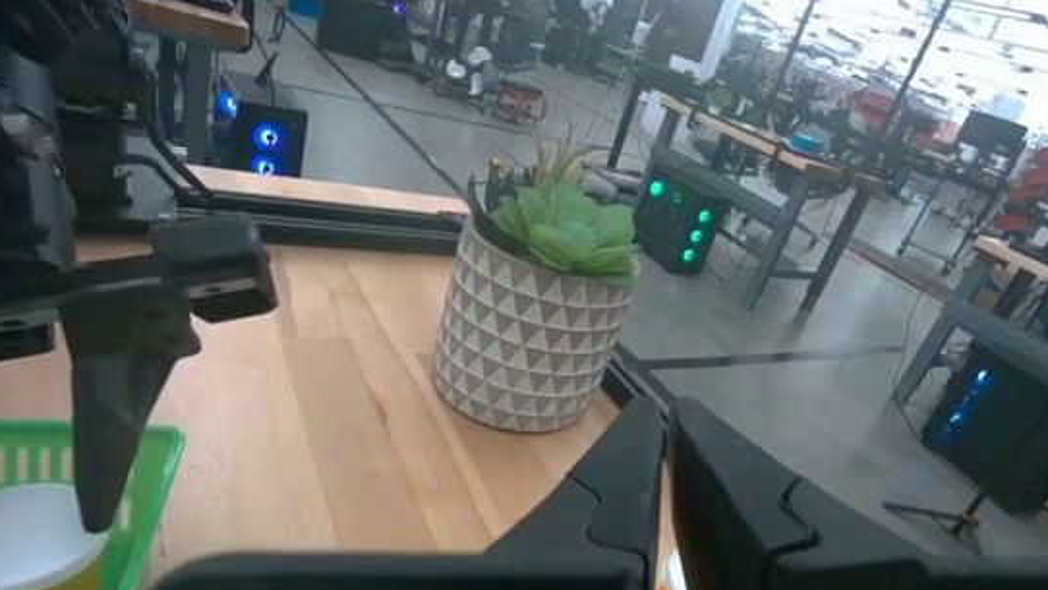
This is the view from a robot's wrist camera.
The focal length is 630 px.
Q1. need width of the plant pot located at column 532, row 322
A1. Measured across, the plant pot located at column 532, row 322 comes to 12.2 cm.

Q2. need width of the potted plant located at column 544, row 269
A2. Measured across, the potted plant located at column 544, row 269 comes to 12.3 cm.

Q3. I'd like to know which is nearer the camera: the white cap located at column 41, row 546 or the basket located at column 29, row 445.
A3. Looking at the white cap located at column 41, row 546 and the basket located at column 29, row 445, what sits nearer the lens is the white cap.

